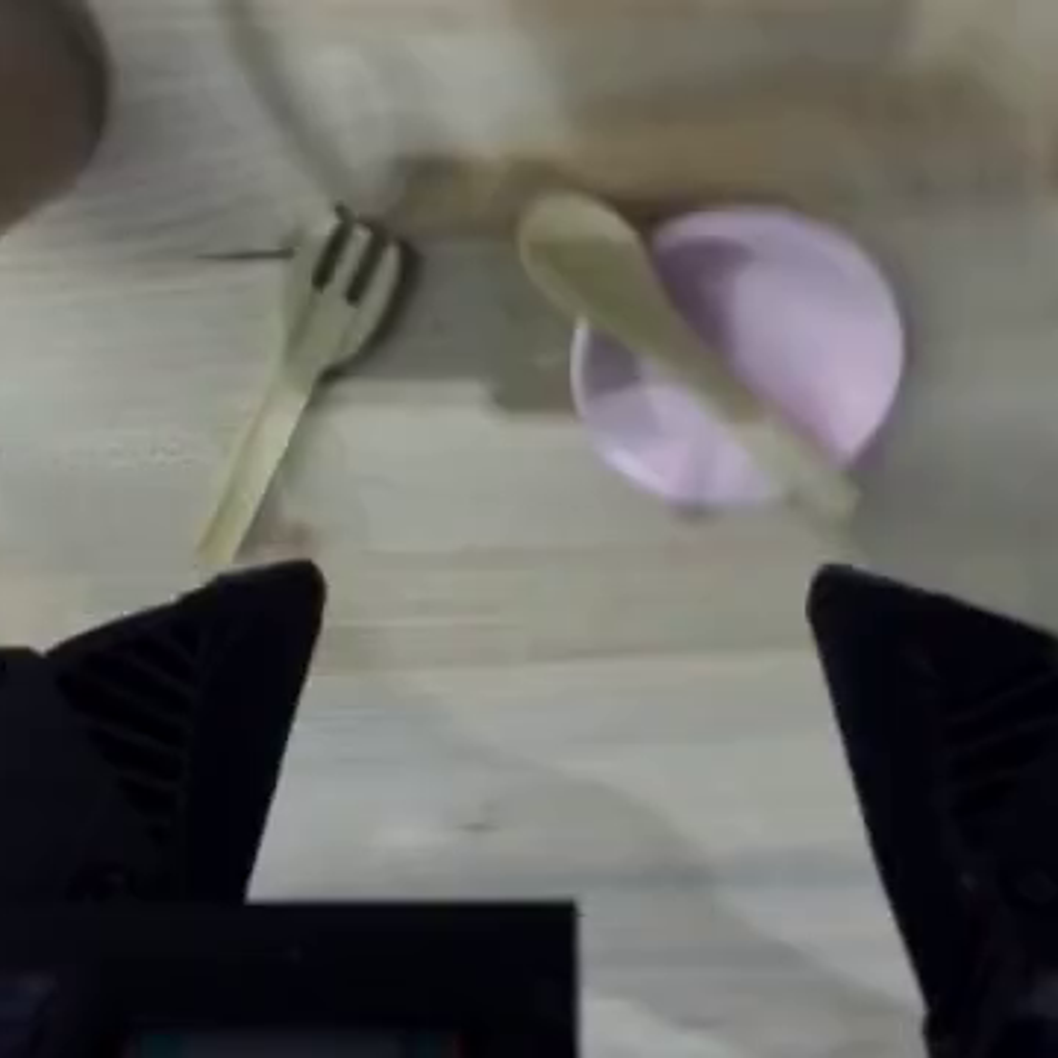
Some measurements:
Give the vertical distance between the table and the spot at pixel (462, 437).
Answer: 0.0 centimetres
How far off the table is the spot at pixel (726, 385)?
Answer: 1.6 centimetres
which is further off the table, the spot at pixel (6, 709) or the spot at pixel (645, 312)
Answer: The spot at pixel (6, 709)
